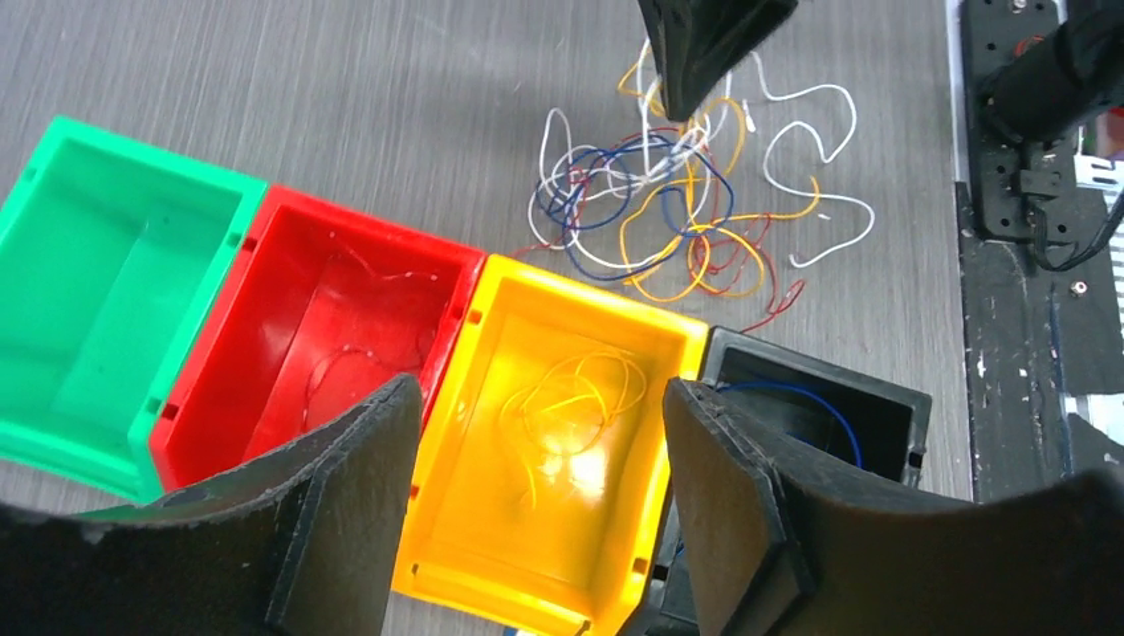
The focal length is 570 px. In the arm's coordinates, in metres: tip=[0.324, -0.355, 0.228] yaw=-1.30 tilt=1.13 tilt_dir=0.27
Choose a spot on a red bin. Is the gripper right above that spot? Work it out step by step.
Red bin: at (337, 314)
Going straight down, the gripper lands at: (550, 435)
Offset right in the picture ≈ -0.135 m
Offset up in the picture ≈ 0.074 m
Picture right, in the arm's axes = (cos(yaw), sin(yaw)) = (cos(-1.30), sin(-1.30)) = (0.267, -0.964)
Picture up, in the arm's axes = (-sin(yaw), cos(yaw)) = (0.964, 0.267)
Move = offset right * picture right + offset up * picture up = -0.135 * (0.267, -0.964) + 0.074 * (0.964, 0.267) = (0.035, 0.150) m
Target = tip + move = (0.324, -0.355) + (0.035, 0.150) = (0.359, -0.205) m
Length of the move = sqrt(0.035^2 + 0.150^2) = 0.154 m
Lined up (within 0.02 m)? 0.154 >= 0.02, so no
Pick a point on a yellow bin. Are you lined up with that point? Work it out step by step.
Yellow bin: at (540, 471)
Going straight down, the gripper lands at: (550, 435)
Offset right in the picture ≈ -0.006 m
Offset up in the picture ≈ -0.021 m
Picture right, in the arm's axes = (cos(yaw), sin(yaw)) = (cos(-1.30), sin(-1.30)) = (0.267, -0.964)
Picture up, in the arm's axes = (-sin(yaw), cos(yaw)) = (0.964, 0.267)
Move = offset right * picture right + offset up * picture up = -0.006 * (0.267, -0.964) + (-0.021) * (0.964, 0.267) = (-0.022, 0.000) m
Target = tip + move = (0.324, -0.355) + (-0.022, 0.000) = (0.302, -0.355) m
Length of the move = sqrt((-0.022)^2 + 0.000^2) = 0.022 m
Lined up (within 0.02 m)? 0.022 >= 0.02, so no
